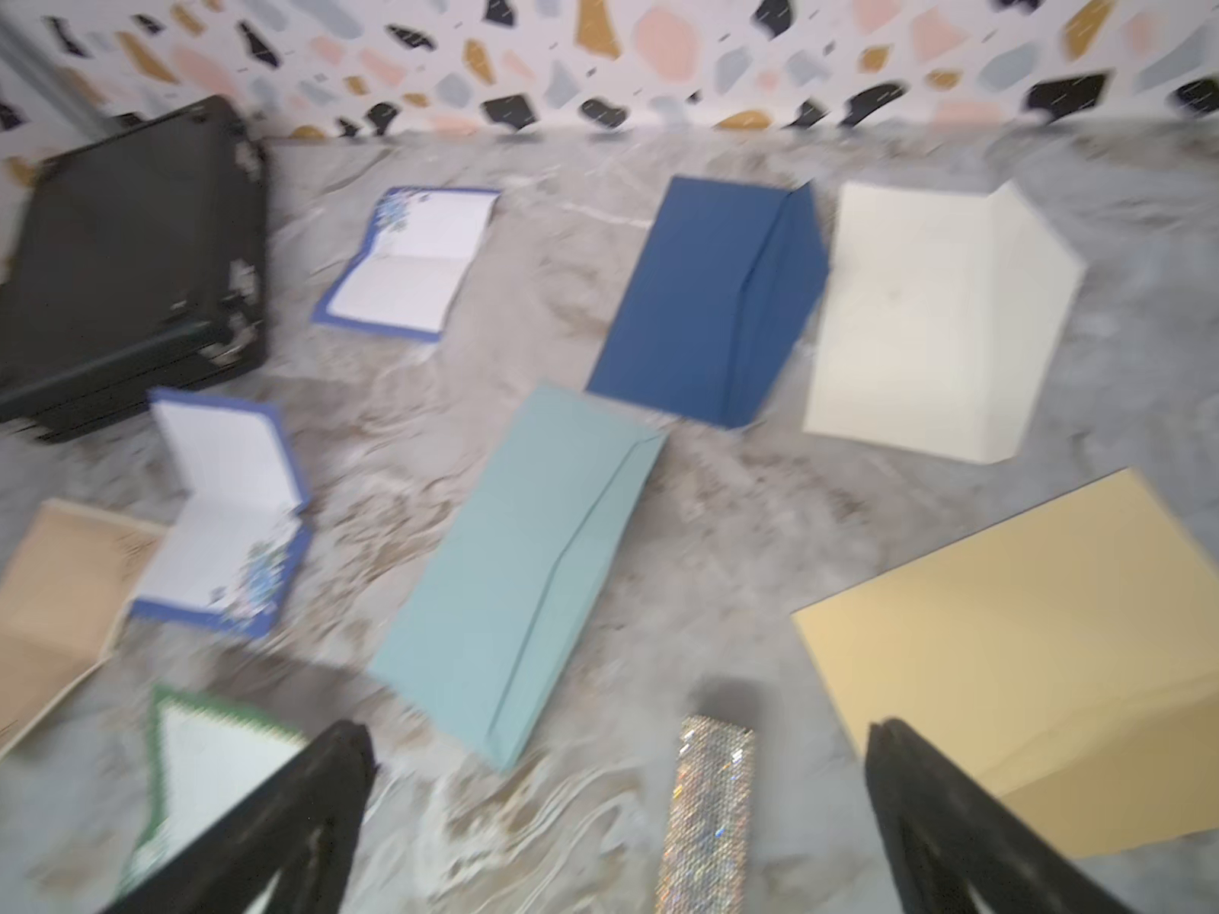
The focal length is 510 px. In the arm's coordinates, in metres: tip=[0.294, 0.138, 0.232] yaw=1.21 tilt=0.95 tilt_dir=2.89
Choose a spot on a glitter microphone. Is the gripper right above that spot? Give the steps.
Glitter microphone: at (705, 814)
Where the gripper would land: (683, 741)
Gap right in the picture ≈ 0.009 m
Gap up in the picture ≈ -0.029 m
Picture right, in the arm's axes = (cos(yaw), sin(yaw)) = (cos(1.21), sin(1.21)) = (0.353, 0.936)
Picture up, in the arm's axes = (-sin(yaw), cos(yaw)) = (-0.936, 0.353)
Move = gap right · picture right + gap up · picture up = 0.009 · (0.353, 0.936) + (-0.029) · (-0.936, 0.353) = (0.030, -0.002) m
Target = tip + move = (0.294, 0.138) + (0.030, -0.002) = (0.324, 0.136) m
Distance to move = √(0.030² + (-0.002)²) = 0.030 m
Lined up (within 0.02 m)? 0.030 ≥ 0.02, so no
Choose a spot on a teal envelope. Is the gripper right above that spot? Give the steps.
Teal envelope: at (528, 570)
Where the gripper would land: (683, 741)
Gap right in the picture ≈ -0.099 m
Gap up in the picture ≈ 0.093 m
Picture right, in the arm's axes = (cos(yaw), sin(yaw)) = (cos(1.21), sin(1.21)) = (0.353, 0.936)
Picture up, in the arm's axes = (-sin(yaw), cos(yaw)) = (-0.936, 0.353)
Move = gap right · picture right + gap up · picture up = -0.099 · (0.353, 0.936) + 0.093 · (-0.936, 0.353) = (-0.122, -0.060) m
Target = tip + move = (0.294, 0.138) + (-0.122, -0.060) = (0.172, 0.078) m
Distance to move = √((-0.122)² + (-0.060)²) = 0.136 m
Lined up (within 0.02 m)? 0.136 ≥ 0.02, so no
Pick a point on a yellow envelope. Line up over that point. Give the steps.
Yellow envelope: at (1050, 658)
Where the gripper would land: (683, 741)
Gap right in the picture ≈ 0.195 m
Gap up in the picture ≈ 0.037 m
Picture right, in the arm's axes = (cos(yaw), sin(yaw)) = (cos(1.21), sin(1.21)) = (0.353, 0.936)
Picture up, in the arm's axes = (-sin(yaw), cos(yaw)) = (-0.936, 0.353)
Move = gap right · picture right + gap up · picture up = 0.195 · (0.353, 0.936) + 0.037 · (-0.936, 0.353) = (0.034, 0.196) m
Target = tip + move = (0.294, 0.138) + (0.034, 0.196) = (0.328, 0.334) m
Distance to move = √(0.034² + 0.196²) = 0.199 m
Already lined up (within 0.02 m)? 0.199 ≥ 0.02, so no
